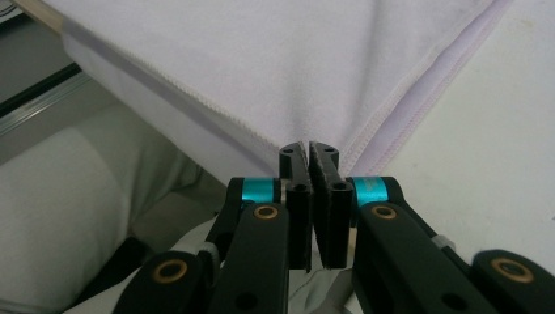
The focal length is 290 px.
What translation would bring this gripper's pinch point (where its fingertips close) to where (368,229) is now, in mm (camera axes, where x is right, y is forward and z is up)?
(12, -46, -10)

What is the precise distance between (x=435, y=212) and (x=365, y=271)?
0.285 ft

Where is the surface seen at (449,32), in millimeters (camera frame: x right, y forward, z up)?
(126, 206, 91)

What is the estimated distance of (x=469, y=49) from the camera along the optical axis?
0.200 metres

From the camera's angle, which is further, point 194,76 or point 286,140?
point 194,76

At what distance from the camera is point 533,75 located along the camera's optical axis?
180 mm

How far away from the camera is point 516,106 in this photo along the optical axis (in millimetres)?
168

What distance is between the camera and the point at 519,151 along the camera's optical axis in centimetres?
15.1

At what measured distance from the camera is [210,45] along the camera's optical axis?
7.54 inches

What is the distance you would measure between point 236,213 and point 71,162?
0.270m

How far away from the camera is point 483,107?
170 mm

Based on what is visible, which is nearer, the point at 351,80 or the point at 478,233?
the point at 478,233

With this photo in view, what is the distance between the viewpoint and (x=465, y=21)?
21.3 centimetres

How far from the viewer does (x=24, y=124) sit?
0.766 m

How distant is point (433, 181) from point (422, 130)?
0.034 m

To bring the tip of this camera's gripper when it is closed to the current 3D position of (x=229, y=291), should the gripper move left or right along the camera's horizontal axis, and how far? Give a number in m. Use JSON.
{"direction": "left", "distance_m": 0.017}

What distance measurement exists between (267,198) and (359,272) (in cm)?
3.2

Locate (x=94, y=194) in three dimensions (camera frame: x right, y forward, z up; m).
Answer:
(-0.178, 0.276, -0.037)

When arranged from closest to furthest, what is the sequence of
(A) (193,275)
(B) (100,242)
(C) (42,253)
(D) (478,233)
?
(A) (193,275)
(D) (478,233)
(C) (42,253)
(B) (100,242)

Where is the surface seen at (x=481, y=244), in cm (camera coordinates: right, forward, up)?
(9.2, 12.7, -3.9)

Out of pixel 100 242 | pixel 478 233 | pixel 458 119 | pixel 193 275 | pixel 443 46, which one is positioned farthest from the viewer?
pixel 100 242

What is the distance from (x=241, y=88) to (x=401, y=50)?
0.108 meters

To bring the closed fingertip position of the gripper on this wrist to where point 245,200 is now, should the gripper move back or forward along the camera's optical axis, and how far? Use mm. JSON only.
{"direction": "back", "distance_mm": 30}

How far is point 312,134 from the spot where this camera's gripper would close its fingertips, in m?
0.049

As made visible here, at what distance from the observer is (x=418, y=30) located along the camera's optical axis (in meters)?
0.195

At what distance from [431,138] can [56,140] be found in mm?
333

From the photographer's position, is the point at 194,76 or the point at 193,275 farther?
the point at 194,76
